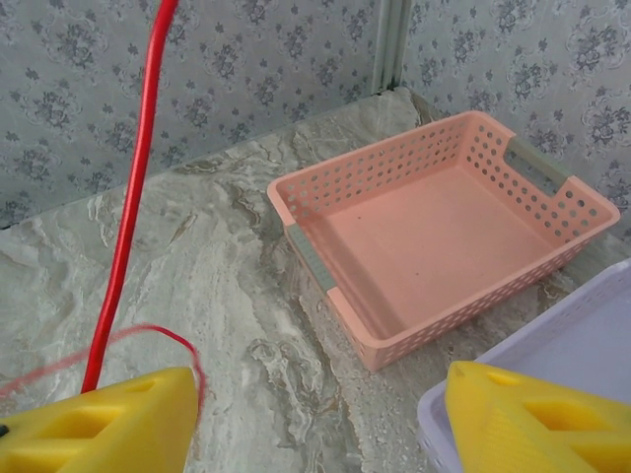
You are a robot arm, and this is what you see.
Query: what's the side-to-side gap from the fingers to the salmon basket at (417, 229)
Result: 0.122 m right.
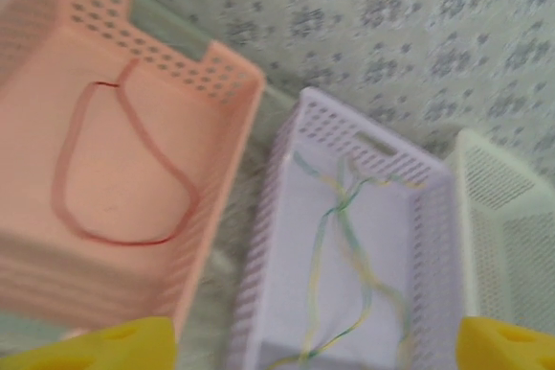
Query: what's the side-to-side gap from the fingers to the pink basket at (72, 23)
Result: 0.244 m left.
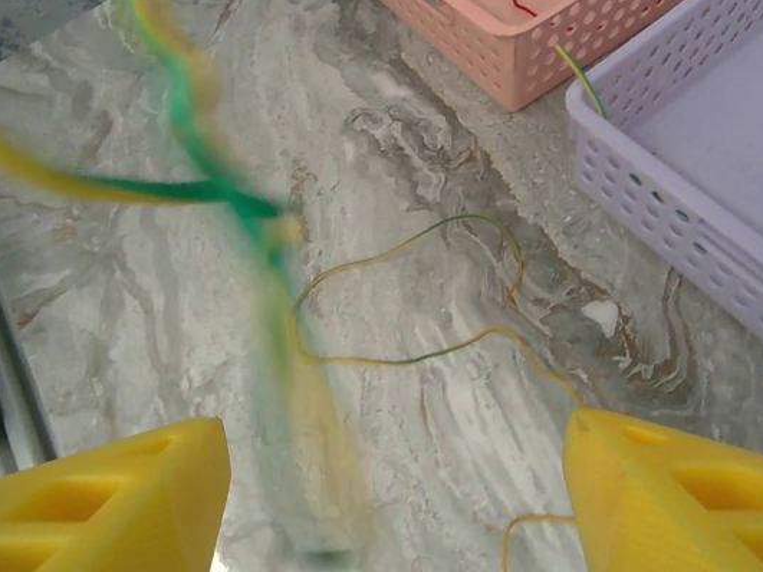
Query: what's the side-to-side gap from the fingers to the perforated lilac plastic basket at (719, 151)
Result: 0.206 m right.
